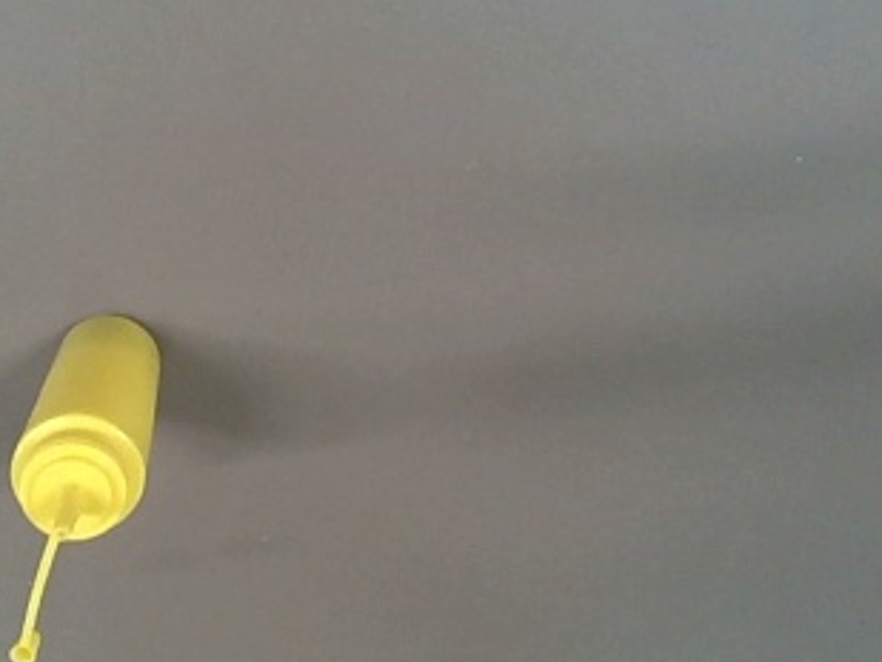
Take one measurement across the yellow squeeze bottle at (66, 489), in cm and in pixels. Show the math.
True span ≈ 4.5 cm
Opposite edges: (12, 466), (127, 515)
Apparent span = sqrt((127 - 12)^2 + (515 - 466)^2) = 125 px
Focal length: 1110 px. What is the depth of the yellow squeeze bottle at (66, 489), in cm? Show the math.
Distance = focal length * true span / apparent span = 1110 * 4.5 / 125 = 40.0 cm
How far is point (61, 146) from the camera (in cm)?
49.5
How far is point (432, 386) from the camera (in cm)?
53.9
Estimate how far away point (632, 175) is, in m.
0.511
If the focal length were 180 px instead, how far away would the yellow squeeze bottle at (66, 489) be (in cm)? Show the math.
Distance = focal length * true span / apparent span = 180 * 4.5 / 125 = 6.5 cm
